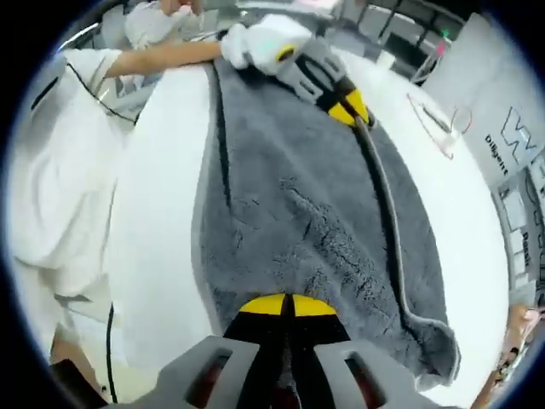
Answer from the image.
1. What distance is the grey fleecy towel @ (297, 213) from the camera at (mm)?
139 mm
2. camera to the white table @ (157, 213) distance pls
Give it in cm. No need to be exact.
12 cm
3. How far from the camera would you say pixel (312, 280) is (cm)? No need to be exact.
12 cm
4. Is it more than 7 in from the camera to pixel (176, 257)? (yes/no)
no
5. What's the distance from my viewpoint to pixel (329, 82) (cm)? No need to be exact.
18 cm
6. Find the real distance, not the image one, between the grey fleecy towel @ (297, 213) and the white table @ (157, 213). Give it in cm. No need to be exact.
12 cm
